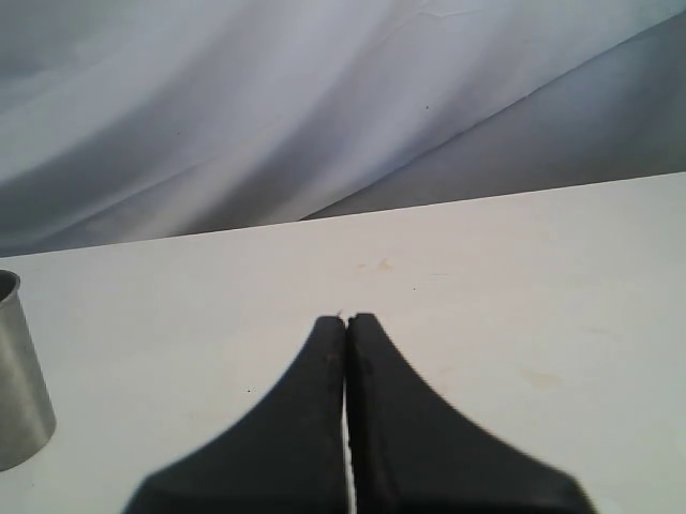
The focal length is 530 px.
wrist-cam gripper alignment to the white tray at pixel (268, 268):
no white tray in this image
remaining end effector advance to the grey metal cylinder:
7.5 inches
